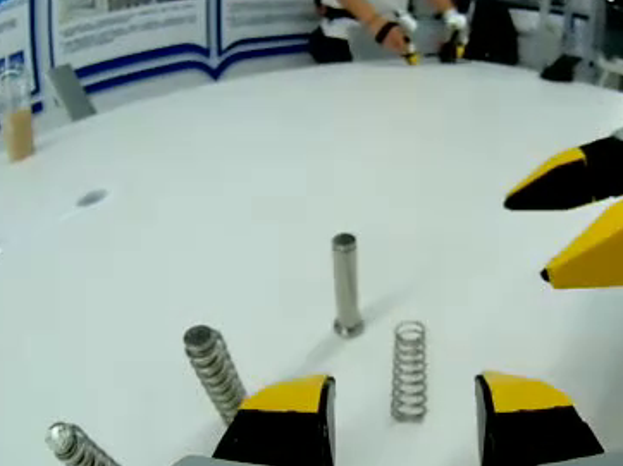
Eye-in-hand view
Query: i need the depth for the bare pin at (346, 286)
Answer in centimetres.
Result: 17.5 cm
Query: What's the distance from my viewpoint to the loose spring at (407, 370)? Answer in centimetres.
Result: 16.5 cm
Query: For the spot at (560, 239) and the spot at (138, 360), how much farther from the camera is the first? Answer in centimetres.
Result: 5.8 cm
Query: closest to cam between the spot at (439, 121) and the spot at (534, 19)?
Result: the spot at (439, 121)
